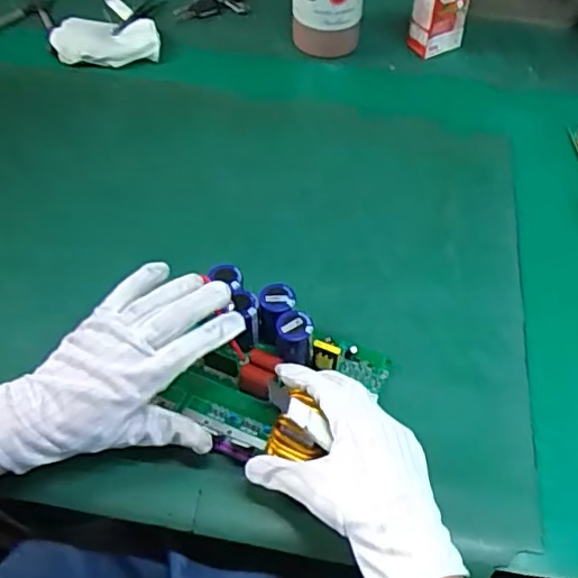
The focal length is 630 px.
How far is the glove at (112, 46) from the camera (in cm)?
77.2
